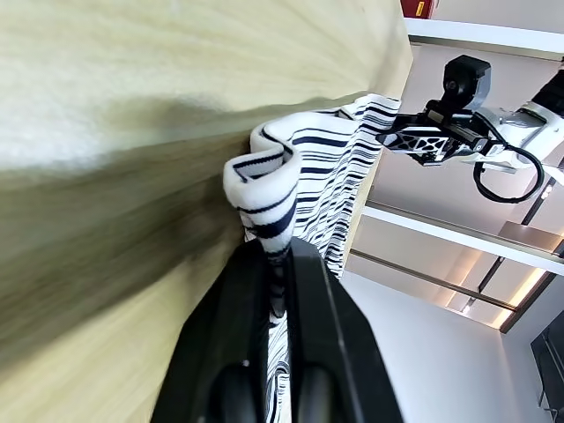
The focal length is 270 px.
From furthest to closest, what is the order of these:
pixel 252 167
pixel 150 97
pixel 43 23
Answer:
pixel 252 167 > pixel 150 97 > pixel 43 23

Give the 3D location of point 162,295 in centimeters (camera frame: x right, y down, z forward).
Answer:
(-3.7, 2.2, 8.4)

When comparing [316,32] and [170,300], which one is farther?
[316,32]

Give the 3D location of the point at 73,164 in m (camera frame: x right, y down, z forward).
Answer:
(-0.040, -0.011, 0.051)

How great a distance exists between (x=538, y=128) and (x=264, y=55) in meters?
0.432

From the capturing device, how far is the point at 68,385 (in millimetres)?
64

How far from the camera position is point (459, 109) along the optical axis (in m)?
0.336

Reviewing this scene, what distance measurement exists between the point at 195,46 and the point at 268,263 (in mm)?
62

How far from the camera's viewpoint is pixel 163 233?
2.99 inches

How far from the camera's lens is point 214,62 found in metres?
0.075

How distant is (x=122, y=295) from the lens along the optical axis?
0.233 feet

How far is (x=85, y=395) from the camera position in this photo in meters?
0.070

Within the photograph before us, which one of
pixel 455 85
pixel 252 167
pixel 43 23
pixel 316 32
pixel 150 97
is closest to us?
pixel 43 23

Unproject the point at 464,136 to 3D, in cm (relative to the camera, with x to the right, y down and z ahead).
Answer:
(21.5, -10.3, 31.4)

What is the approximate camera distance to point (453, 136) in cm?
31.7

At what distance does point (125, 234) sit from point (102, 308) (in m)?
0.019

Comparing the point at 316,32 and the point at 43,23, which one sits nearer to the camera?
the point at 43,23

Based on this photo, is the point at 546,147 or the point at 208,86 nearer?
the point at 208,86

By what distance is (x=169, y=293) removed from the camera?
3.40 inches

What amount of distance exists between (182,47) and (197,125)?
0.018 m

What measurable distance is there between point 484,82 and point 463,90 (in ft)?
0.087

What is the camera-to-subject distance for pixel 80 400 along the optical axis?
6.8 centimetres

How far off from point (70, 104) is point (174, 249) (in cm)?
4.5
